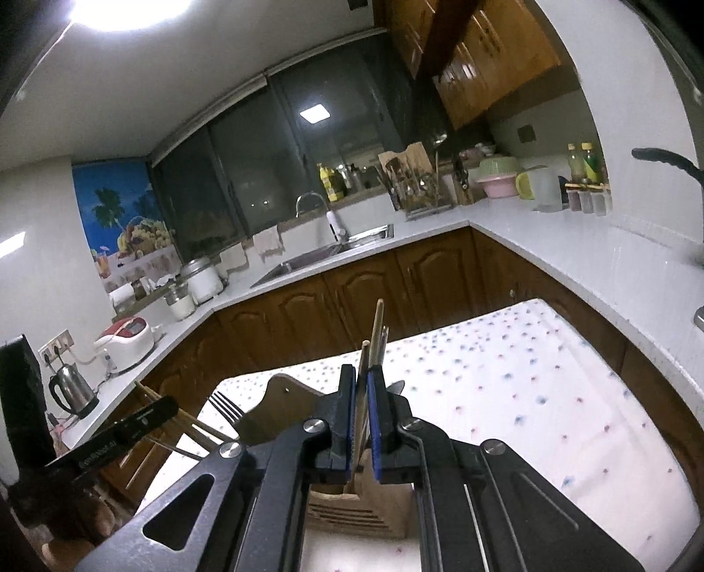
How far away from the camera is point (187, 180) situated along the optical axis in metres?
1.795

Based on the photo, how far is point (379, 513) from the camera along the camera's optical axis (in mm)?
159

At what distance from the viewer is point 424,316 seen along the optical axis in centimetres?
127.2

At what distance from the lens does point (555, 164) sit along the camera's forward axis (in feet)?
2.937

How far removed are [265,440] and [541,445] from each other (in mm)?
294

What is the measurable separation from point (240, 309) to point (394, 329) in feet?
2.710

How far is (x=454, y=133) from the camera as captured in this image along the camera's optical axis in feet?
4.811

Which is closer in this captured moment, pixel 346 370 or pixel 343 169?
pixel 346 370

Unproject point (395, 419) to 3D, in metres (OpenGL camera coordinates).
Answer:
(0.012, -0.036, -0.077)

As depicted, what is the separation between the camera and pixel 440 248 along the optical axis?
1.134 meters

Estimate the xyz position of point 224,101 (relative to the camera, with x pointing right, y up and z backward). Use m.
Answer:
(-1.028, 1.548, -1.474)

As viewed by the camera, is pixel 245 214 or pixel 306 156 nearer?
pixel 306 156

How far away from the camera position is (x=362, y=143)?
62.80 inches

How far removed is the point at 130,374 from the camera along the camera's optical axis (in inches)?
33.46

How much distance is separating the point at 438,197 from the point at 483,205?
0.852 ft

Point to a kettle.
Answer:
[73, 390]

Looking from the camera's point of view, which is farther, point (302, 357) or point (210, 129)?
point (210, 129)

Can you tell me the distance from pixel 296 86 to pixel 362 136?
0.662 metres
